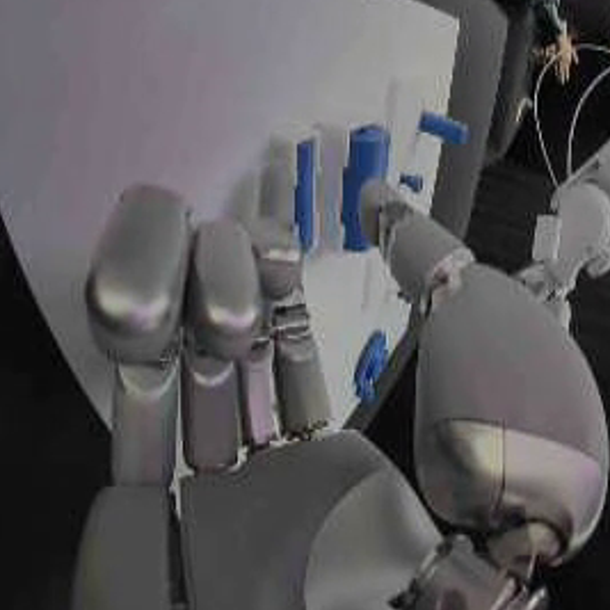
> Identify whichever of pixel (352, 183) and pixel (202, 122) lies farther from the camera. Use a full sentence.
Of pixel (352, 183) and pixel (202, 122), the more distant from the viewpoint is pixel (352, 183).
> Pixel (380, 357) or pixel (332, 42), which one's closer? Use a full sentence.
Between pixel (332, 42) and pixel (380, 357), the lens is nearest to pixel (332, 42).
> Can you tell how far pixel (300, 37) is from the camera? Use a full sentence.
The camera is separated from pixel (300, 37) by 5.0 inches.
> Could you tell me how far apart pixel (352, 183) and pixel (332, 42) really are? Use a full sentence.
From pixel (352, 183) to pixel (332, 42) it is 2.6 inches.
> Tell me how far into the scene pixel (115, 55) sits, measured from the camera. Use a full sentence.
Along the camera's viewing axis, pixel (115, 55) is 3.0 inches out.
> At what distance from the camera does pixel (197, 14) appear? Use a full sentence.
In camera coordinates, pixel (197, 14) has a depth of 3.5 inches.
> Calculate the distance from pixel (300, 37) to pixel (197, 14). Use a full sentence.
Between pixel (300, 37) and pixel (197, 14), the distance is 2.2 inches.
